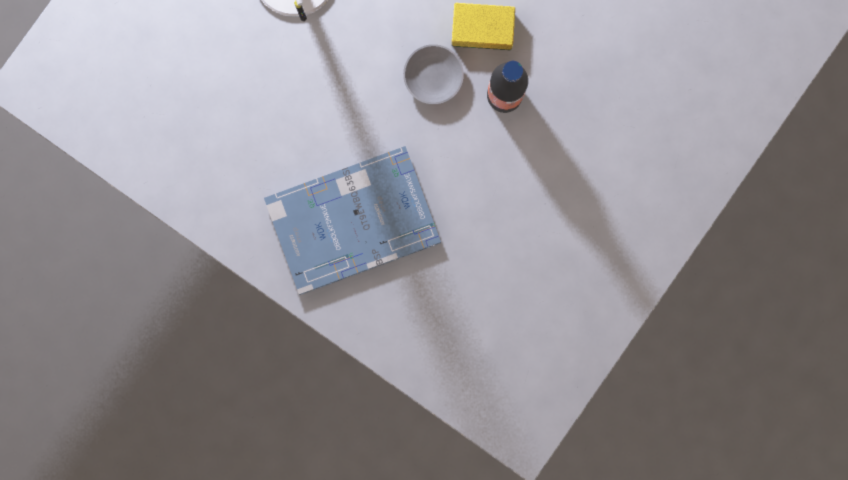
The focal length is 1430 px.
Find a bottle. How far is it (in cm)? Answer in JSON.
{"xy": [507, 87], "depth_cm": 220.8}
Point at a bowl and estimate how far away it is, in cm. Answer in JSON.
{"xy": [433, 74], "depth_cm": 238.1}
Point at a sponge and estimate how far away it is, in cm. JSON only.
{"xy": [483, 26], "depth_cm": 234.8}
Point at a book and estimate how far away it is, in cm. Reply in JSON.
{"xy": [352, 220], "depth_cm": 235.0}
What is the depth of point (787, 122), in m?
3.105
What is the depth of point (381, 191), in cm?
235.3
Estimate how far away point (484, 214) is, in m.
2.371
